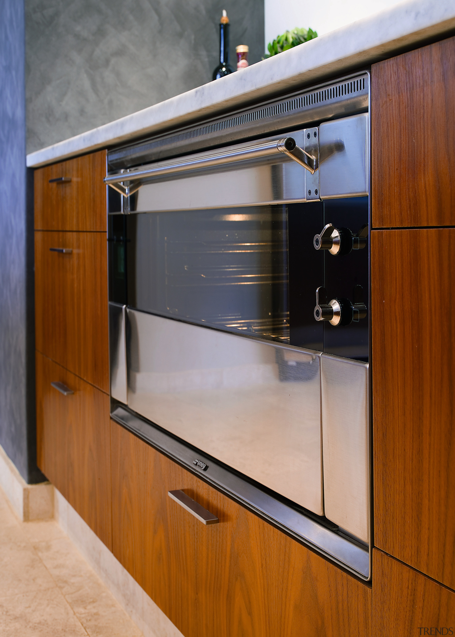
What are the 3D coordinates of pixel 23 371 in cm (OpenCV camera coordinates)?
(-71, 18, 199)

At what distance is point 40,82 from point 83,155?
0.56m

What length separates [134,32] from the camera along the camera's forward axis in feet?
6.47

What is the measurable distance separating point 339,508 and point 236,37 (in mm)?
1828

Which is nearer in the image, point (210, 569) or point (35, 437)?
point (210, 569)

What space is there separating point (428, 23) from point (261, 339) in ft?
1.51

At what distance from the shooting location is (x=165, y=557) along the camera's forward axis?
1132mm

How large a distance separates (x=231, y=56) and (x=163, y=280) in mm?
1304

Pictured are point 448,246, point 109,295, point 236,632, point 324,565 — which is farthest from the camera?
point 109,295

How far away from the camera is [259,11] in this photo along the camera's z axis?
2.05 m

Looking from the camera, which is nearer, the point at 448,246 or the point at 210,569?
the point at 448,246

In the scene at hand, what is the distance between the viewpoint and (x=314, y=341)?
755 millimetres

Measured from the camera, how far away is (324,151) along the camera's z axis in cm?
71

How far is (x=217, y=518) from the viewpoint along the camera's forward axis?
0.94 m

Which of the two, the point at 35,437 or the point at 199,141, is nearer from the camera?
the point at 199,141

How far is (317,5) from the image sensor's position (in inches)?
69.2

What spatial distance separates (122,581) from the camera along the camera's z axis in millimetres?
1489

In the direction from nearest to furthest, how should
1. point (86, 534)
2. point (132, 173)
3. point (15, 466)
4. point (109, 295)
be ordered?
point (132, 173), point (109, 295), point (86, 534), point (15, 466)

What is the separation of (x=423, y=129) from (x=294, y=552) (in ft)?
1.83

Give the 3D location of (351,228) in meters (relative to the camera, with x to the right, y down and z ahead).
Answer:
(0.15, -0.11, 0.68)

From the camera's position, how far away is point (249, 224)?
2.91 ft

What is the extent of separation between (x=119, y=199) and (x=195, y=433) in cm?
58

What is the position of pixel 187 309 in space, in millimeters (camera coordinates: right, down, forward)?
(-75, -16, 1071)
